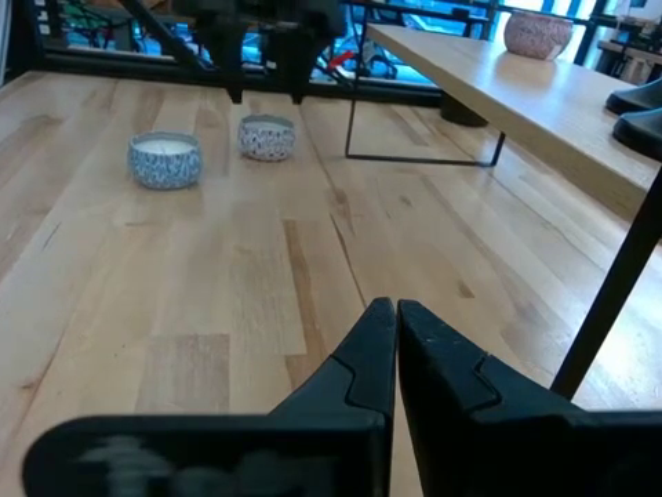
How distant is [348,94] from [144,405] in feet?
2.062

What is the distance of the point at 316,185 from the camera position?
1.488 ft

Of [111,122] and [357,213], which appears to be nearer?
[357,213]

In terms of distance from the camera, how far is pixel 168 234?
1.142ft

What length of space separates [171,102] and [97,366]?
1.520 feet

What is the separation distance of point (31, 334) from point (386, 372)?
9.77 inches

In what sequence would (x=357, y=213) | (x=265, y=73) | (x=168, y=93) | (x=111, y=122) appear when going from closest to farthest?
(x=357, y=213) < (x=111, y=122) < (x=168, y=93) < (x=265, y=73)

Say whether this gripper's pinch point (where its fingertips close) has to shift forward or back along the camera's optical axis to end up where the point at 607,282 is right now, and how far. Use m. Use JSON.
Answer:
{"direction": "forward", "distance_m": 0.040}

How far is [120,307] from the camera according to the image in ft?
0.901

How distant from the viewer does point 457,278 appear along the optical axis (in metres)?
0.344

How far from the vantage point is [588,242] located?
0.421 meters

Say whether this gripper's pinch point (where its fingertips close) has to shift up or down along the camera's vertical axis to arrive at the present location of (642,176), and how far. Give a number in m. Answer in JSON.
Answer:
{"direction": "up", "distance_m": 0.044}

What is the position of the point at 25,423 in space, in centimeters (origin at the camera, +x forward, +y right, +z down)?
(20.6, -13.4, 7.7)

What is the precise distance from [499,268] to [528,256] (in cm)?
4.1

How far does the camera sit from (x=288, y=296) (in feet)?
0.989

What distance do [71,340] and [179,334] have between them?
0.055 meters

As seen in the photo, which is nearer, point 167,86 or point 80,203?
point 80,203

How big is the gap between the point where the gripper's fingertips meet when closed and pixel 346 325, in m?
0.178

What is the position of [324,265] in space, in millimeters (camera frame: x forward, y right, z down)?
(337, -4, 13)

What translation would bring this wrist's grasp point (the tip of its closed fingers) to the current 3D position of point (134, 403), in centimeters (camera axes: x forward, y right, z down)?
(11.1, -11.1, 5.5)

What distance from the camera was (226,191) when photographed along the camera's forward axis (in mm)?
420

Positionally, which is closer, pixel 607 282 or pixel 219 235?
pixel 607 282

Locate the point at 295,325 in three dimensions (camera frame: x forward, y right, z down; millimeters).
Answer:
(279, -21, 47)

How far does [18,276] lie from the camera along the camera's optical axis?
0.943 feet

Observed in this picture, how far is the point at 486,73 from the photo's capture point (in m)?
0.291

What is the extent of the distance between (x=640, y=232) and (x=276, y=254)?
24.8 centimetres

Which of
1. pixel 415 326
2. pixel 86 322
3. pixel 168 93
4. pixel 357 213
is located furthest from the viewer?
pixel 168 93
